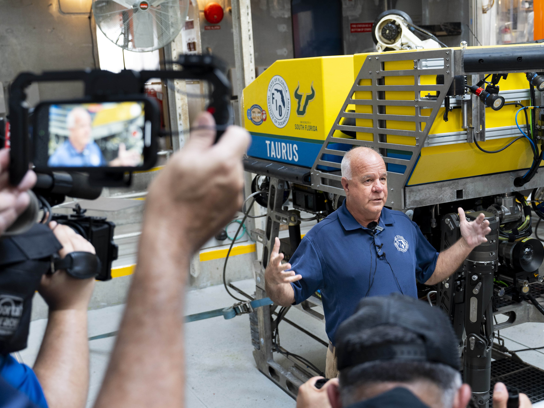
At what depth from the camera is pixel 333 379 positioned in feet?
4.34

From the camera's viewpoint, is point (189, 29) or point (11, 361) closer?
point (11, 361)

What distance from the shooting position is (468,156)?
2.99m

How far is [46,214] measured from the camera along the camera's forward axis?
1.11m

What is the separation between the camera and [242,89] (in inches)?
225

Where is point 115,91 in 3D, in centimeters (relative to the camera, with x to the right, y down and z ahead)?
(-23, -16, 81)

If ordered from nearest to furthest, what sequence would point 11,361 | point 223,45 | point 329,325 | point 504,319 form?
point 11,361, point 329,325, point 504,319, point 223,45

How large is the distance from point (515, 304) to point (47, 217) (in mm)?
3140

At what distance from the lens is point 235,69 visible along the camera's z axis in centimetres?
686

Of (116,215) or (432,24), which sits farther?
(432,24)

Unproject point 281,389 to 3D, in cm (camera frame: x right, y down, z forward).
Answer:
(7, 143, 434)

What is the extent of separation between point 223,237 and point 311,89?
10.8ft

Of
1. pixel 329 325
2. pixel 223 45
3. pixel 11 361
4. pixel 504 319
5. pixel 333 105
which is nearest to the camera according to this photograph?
pixel 11 361

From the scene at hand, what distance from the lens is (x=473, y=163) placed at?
9.96 feet

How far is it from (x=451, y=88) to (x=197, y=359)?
3.28 metres

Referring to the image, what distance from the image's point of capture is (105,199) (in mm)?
2961

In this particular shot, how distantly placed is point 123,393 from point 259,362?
13.3 ft

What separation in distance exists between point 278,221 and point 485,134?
1.70 meters

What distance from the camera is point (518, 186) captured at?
10.7ft

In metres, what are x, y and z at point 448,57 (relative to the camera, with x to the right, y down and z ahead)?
(0.81, -0.67, 2.58)

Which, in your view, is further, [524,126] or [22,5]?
[22,5]

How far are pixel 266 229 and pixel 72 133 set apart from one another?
350 cm

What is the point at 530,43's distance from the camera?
3573mm
